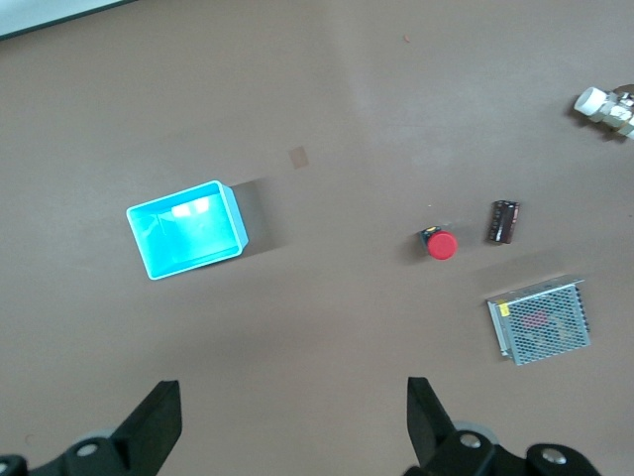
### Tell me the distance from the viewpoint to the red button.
It's roughly 52.6 centimeters from the lens.

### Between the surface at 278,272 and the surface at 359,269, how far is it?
I'd say 12.7 centimeters.

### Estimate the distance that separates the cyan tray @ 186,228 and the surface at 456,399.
It's about 51.3 centimeters.

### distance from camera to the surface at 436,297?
Approximately 59.9 centimeters.

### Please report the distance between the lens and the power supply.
Close to 56.0 centimeters.

